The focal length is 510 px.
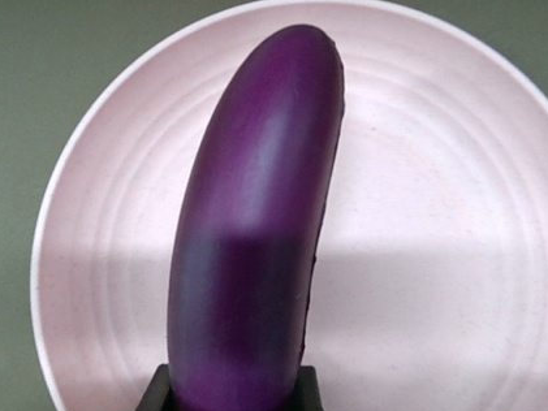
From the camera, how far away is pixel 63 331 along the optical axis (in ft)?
0.581

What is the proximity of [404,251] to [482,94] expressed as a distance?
0.207ft

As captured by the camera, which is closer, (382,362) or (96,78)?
(382,362)

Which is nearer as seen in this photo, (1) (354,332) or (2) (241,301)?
(2) (241,301)

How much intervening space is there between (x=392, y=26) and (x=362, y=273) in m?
0.090

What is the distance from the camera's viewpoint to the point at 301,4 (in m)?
0.177

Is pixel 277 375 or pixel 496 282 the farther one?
pixel 496 282

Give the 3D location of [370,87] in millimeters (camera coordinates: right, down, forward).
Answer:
(37, -45, 193)

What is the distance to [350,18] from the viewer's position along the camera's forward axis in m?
0.179

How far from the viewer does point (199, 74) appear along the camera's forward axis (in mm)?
189

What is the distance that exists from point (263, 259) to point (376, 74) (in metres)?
0.104

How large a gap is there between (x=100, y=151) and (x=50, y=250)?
0.040m

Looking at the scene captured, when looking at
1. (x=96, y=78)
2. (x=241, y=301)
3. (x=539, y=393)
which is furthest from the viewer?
(x=96, y=78)

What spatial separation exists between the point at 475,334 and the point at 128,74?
15.6 centimetres

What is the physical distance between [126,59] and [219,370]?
140mm

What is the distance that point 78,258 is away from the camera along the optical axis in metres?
0.183

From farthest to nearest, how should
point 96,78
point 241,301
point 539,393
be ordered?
point 96,78
point 539,393
point 241,301

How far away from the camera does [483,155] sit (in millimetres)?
186

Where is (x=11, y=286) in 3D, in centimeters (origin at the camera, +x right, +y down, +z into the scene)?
(-10.6, 3.3, 20.1)

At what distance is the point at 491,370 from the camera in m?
0.182

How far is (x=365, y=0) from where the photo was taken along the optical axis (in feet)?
0.571

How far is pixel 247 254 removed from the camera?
118 mm

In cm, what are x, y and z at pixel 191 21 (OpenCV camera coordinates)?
(-3.4, -7.6, 20.7)
